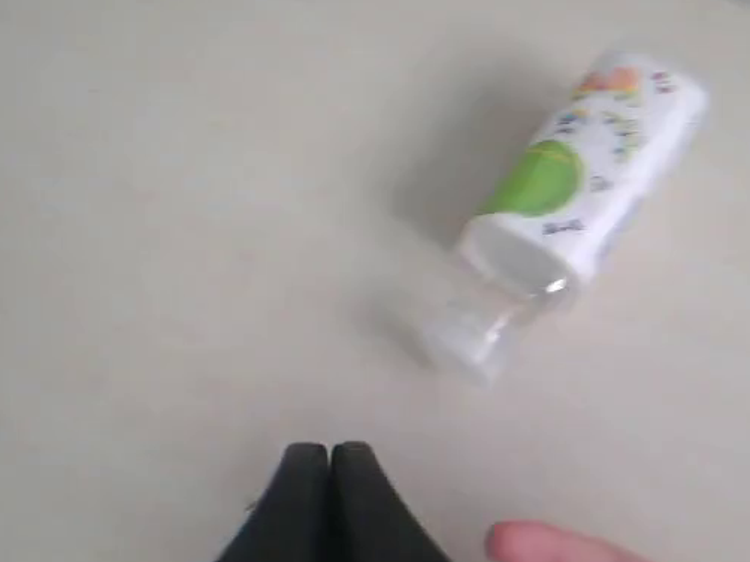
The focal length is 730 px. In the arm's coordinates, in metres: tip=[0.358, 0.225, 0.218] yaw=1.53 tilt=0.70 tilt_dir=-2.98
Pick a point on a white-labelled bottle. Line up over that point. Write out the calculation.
White-labelled bottle: at (534, 247)
Spot straight below the gripper: (400, 526)
Offset right in the image: about 0.064 m
Offset up in the image: about 0.119 m
Image right, in the arm's axes = (cos(yaw), sin(yaw)) = (cos(1.53), sin(1.53)) = (0.041, 0.999)
Image up, in the arm's axes = (-sin(yaw), cos(yaw)) = (-0.999, 0.041)
Move = offset right * image right + offset up * image up = 0.064 * (0.041, 0.999) + 0.119 * (-0.999, 0.041) = (-0.116, 0.069) m
Target = tip + move = (0.358, 0.225) + (-0.116, 0.069) = (0.242, 0.294) m
Length of the move = sqrt((-0.116)^2 + 0.069^2) = 0.135 m
Lined up before the move (within 0.02 m)? 0.135 >= 0.02, so no
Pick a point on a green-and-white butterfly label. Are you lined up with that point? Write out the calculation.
Green-and-white butterfly label: at (601, 153)
Spot straight below the gripper: (400, 526)
Offset right in the image: about 0.097 m
Offset up in the image: about 0.164 m
Image right, in the arm's axes = (cos(yaw), sin(yaw)) = (cos(1.53), sin(1.53)) = (0.041, 0.999)
Image up, in the arm's axes = (-sin(yaw), cos(yaw)) = (-0.999, 0.041)
Move = offset right * image right + offset up * image up = 0.097 * (0.041, 0.999) + 0.164 * (-0.999, 0.041) = (-0.160, 0.104) m
Target = tip + move = (0.358, 0.225) + (-0.160, 0.104) = (0.198, 0.329) m
Length of the move = sqrt((-0.160)^2 + 0.104^2) = 0.191 m
Lined up (within 0.02 m)? 0.191 >= 0.02, so no
